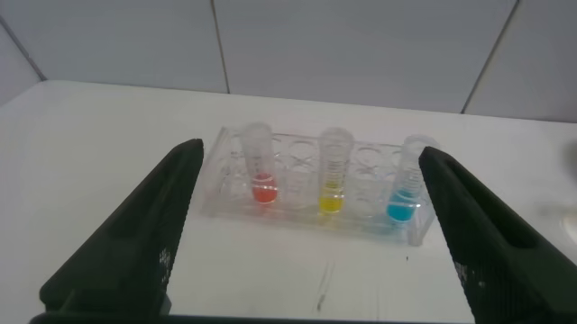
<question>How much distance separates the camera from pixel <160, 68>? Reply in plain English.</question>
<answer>Along the camera's viewing axis, pixel <160, 68> is 517 mm out.</answer>
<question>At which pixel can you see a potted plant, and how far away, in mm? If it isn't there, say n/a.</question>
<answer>n/a</answer>
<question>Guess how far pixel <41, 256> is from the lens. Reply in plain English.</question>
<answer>Along the camera's viewing axis, pixel <41, 256> is 317 mm out.</answer>
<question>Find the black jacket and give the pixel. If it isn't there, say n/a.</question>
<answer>n/a</answer>
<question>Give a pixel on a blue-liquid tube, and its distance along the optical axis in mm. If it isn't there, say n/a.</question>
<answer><407, 183>, 278 mm</answer>
